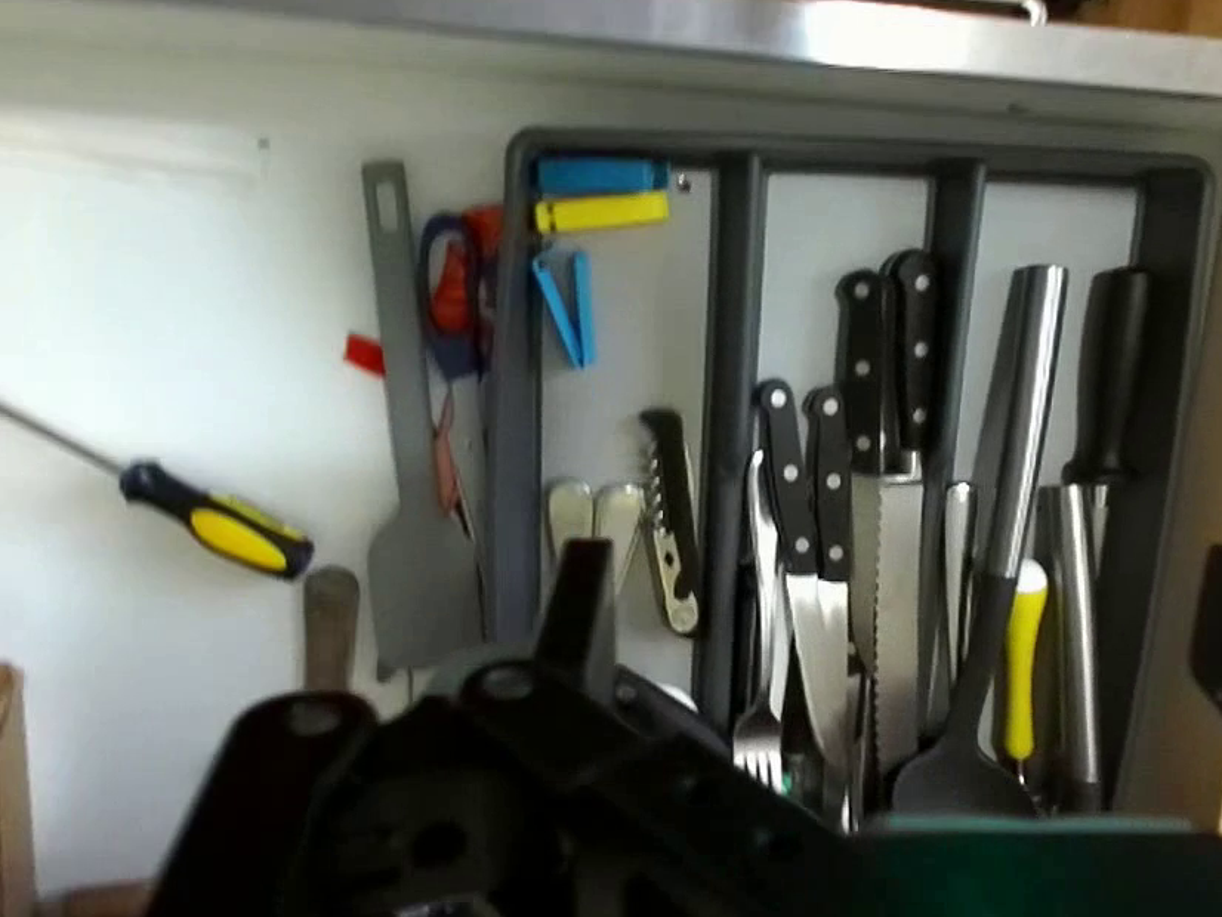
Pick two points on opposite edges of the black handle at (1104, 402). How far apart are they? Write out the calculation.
Real span ≈ 10.9 cm
Opposite edges: (1094, 482), (1121, 270)
Span in the image = sqrt((1121 - 1094)^2 + (482 - 270)^2) = 214 px
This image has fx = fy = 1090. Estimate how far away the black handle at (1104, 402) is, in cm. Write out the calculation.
Depth = focal length * real span / span in the image = 1090 * 10.9 / 214 = 55.5 cm
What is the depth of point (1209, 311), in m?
0.562
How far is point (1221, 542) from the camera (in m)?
0.539
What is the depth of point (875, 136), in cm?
51.9
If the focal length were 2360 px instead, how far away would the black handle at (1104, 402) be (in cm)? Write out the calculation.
Depth = focal length * real span / span in the image = 2360 * 10.9 / 214 = 120.2 cm
